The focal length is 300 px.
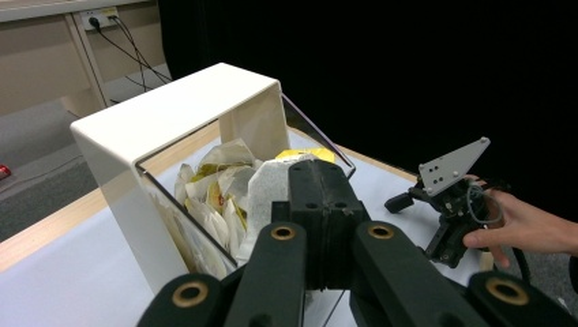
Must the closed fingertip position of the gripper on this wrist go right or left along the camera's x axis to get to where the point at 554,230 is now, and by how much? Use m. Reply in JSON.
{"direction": "right", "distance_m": 0.286}

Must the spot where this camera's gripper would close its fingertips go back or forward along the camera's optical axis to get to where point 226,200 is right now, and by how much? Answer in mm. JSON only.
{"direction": "forward", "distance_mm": 111}

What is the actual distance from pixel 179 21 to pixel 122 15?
315mm

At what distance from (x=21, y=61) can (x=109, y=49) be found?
364 mm

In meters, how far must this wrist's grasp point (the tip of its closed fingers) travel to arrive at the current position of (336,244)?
0.03

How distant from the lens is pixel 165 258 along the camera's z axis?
212 mm

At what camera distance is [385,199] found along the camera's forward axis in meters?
0.49

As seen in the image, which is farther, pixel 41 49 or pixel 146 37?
pixel 146 37

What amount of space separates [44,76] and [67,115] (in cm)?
65.9

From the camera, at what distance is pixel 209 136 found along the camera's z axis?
0.29m

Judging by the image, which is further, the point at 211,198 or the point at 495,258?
the point at 495,258

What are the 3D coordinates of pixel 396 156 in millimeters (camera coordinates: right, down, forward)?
(368, -27, 1017)

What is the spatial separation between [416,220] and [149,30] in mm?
1695

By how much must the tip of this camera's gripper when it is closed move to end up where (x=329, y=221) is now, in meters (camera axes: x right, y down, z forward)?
(0.002, 0.009, -0.031)

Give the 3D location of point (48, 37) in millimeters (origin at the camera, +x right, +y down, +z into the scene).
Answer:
(-1042, -547, 1270)

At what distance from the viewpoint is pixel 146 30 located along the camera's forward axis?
158.4cm

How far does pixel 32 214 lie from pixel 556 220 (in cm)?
170.1

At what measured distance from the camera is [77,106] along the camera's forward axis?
177.8cm

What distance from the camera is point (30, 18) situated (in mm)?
1199

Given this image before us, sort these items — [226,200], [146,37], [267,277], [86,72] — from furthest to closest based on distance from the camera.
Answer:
1. [146,37]
2. [86,72]
3. [226,200]
4. [267,277]

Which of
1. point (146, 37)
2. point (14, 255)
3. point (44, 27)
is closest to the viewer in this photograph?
point (14, 255)

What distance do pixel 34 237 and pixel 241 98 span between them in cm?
42.8

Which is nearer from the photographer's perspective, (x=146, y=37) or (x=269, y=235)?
(x=269, y=235)

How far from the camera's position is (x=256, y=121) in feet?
0.89

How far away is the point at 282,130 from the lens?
0.26 m

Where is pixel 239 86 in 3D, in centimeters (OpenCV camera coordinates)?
(-3.9, -6.0, 23.1)

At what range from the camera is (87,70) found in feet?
4.71
